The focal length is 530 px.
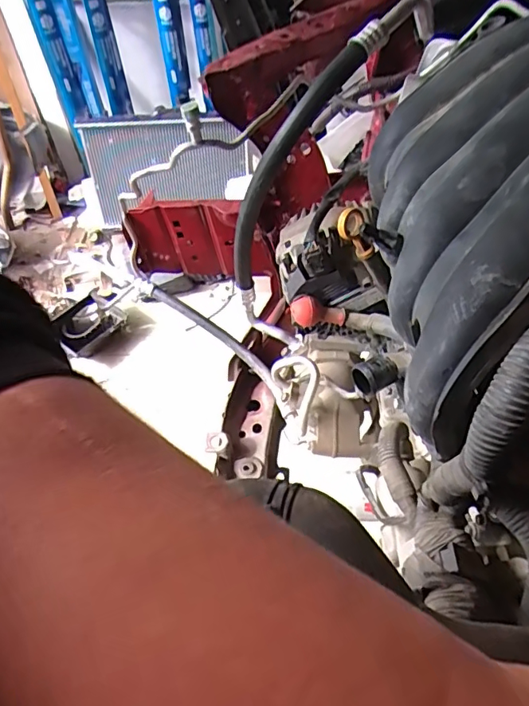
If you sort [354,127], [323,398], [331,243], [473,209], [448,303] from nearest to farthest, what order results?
[448,303] < [473,209] < [331,243] < [323,398] < [354,127]

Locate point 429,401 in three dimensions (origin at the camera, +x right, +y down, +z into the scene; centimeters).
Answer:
(9.6, 2.8, 30.4)

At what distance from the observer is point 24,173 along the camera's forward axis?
1.917 m

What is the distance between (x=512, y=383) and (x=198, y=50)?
214.9cm

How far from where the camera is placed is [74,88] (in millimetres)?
1896

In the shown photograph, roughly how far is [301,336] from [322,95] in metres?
0.346

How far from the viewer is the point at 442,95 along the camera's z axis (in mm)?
443

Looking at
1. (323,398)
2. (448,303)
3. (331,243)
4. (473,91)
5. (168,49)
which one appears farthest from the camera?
(168,49)

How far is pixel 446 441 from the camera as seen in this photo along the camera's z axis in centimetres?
31.2

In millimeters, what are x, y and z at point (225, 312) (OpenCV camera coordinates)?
(-143, -147, 1912)

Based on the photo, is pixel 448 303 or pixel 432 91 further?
pixel 432 91

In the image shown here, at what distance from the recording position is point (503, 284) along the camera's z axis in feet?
0.952

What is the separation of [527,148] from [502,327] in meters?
0.147

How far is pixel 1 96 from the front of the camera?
6.109 ft

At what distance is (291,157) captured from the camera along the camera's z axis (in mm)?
648

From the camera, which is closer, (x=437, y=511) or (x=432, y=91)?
(x=437, y=511)

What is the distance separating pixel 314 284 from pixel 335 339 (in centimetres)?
20.9

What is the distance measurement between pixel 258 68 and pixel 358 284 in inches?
11.27

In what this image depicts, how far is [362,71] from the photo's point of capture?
2.786ft

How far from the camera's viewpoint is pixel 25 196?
80.98 inches

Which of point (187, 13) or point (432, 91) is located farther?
point (187, 13)

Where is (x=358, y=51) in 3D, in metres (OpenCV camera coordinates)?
(0.092, -0.296, 0.514)

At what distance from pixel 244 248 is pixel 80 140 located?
1.506 metres
